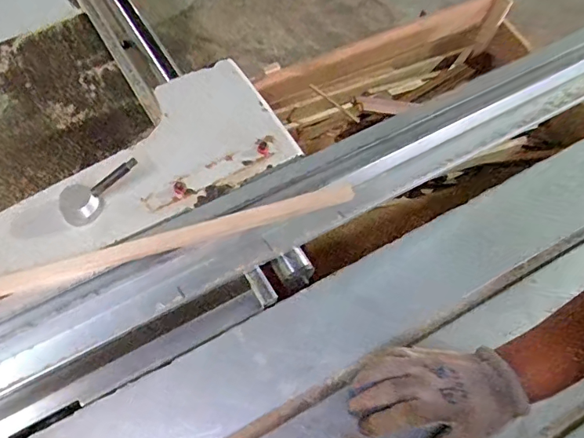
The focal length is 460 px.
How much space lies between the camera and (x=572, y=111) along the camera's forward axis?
2.507 feet

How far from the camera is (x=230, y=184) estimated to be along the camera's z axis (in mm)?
580

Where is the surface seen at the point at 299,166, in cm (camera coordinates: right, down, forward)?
(0.6, -6.6, 60.5)

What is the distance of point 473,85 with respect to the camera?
1773mm

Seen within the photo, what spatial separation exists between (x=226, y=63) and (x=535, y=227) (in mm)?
475

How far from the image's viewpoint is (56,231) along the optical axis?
0.53 m

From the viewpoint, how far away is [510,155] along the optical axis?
72.0 cm

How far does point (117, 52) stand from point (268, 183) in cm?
36.8

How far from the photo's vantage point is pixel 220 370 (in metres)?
0.53

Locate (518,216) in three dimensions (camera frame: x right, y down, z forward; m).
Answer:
(0.297, -0.001, 0.663)

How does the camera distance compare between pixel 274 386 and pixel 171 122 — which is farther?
pixel 171 122

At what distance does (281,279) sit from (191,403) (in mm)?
199

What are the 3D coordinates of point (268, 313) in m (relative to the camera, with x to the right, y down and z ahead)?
(-0.031, 0.116, 0.559)

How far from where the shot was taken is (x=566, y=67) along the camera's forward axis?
73.9 centimetres

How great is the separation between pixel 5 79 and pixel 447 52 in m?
1.33

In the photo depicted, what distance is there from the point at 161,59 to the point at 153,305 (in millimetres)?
463

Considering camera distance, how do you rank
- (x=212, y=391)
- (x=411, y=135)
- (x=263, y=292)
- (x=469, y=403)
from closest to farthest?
(x=469, y=403)
(x=212, y=391)
(x=263, y=292)
(x=411, y=135)

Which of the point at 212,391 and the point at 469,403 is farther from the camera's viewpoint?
the point at 212,391

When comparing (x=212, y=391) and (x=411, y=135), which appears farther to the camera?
(x=411, y=135)

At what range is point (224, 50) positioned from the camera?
1.91 meters

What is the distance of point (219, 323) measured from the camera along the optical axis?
1.778ft

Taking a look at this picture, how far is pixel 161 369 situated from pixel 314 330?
0.19 m

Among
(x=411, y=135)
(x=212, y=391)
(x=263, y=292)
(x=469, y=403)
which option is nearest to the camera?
(x=469, y=403)
